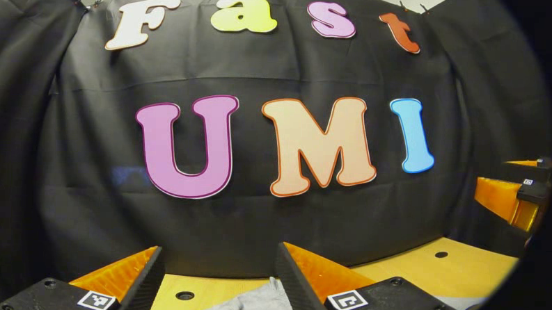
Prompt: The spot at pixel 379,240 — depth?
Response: 0.623 m

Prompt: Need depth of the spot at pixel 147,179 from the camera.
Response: 0.565 m

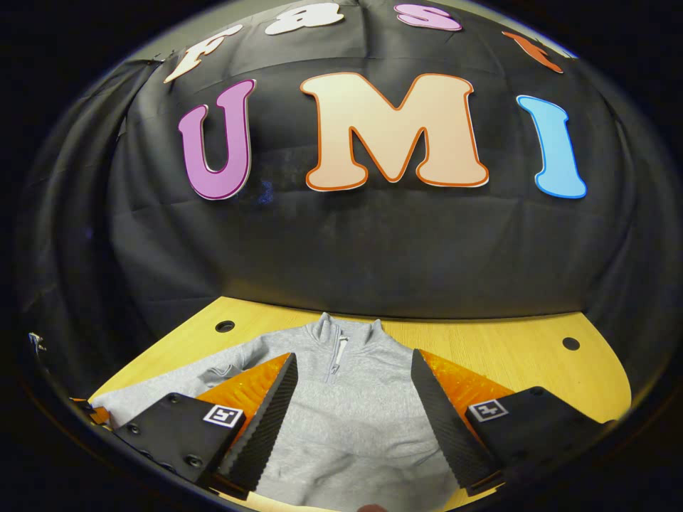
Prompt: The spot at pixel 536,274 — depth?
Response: 0.384 m

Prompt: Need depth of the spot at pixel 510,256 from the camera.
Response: 0.396 m

